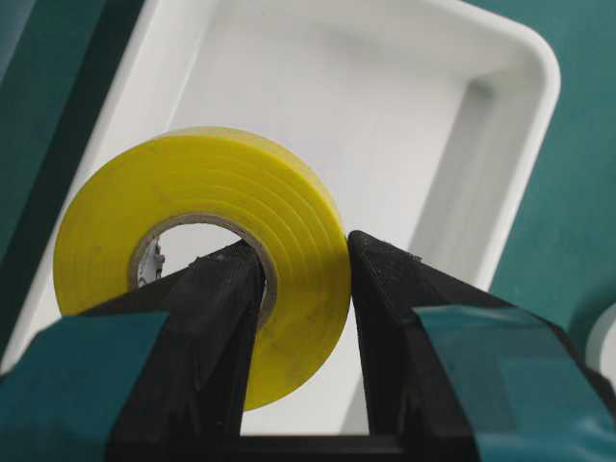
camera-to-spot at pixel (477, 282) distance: 32.2 centimetres
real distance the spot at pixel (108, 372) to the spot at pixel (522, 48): 30.8 centimetres
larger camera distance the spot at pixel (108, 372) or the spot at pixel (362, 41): the spot at pixel (362, 41)
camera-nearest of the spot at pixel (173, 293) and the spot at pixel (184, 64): the spot at pixel (173, 293)
